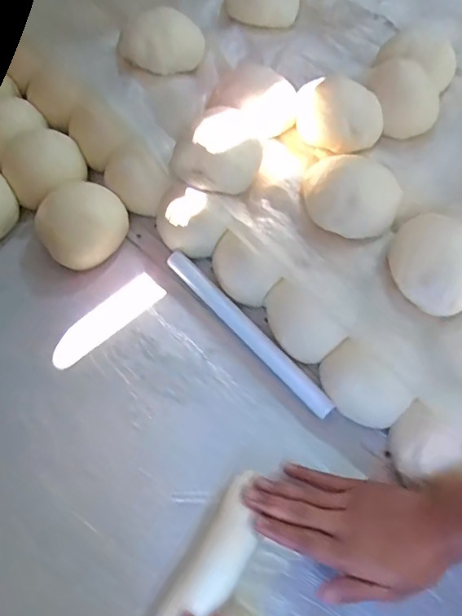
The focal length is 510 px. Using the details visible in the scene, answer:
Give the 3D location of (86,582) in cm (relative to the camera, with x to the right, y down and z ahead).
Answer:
(-12.7, 24.1, 44.6)

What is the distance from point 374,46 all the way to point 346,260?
14.54 inches

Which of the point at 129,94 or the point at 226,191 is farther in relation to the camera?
the point at 129,94

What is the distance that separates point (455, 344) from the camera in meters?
0.506

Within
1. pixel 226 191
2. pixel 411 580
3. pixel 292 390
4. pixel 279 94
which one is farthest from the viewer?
pixel 279 94

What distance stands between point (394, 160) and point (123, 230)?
344mm

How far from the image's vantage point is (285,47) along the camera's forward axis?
2.337 feet

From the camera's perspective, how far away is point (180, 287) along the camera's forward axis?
23.44 inches

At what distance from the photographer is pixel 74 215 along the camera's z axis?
1.966 ft

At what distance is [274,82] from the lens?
0.648 m

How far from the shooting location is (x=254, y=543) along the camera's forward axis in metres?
0.439

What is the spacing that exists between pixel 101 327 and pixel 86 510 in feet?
0.630

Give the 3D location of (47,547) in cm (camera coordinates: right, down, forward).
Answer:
(-16.5, 21.6, 45.7)

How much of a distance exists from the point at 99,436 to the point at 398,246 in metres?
0.372

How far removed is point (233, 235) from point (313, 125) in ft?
0.632

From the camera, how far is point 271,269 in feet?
1.801

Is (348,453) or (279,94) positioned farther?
(279,94)

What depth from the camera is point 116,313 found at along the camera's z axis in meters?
0.579

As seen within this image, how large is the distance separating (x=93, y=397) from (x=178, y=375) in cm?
9.1

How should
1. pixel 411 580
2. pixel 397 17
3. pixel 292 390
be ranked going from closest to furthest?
pixel 411 580 < pixel 292 390 < pixel 397 17

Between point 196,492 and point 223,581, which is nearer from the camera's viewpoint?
point 223,581

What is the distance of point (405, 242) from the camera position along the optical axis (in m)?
0.555

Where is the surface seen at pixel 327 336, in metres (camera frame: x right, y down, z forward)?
(0.099, 0.030, 0.524)
